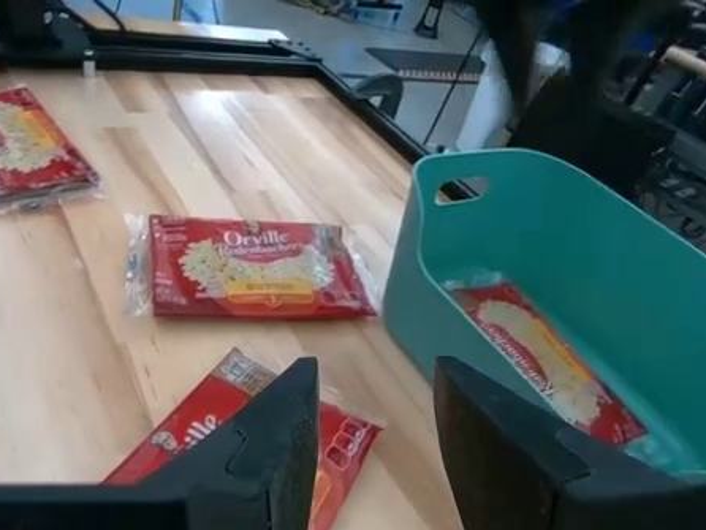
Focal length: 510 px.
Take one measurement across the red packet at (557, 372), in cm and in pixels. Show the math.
Actual size ≈ 15.4 cm
Edges: (480, 288), (622, 442)
Size in pixels = sqrt((622 - 480)^2 + (442 - 288)^2) = 209 px
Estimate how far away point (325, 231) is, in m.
0.441
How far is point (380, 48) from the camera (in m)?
3.920
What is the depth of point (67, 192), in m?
0.403
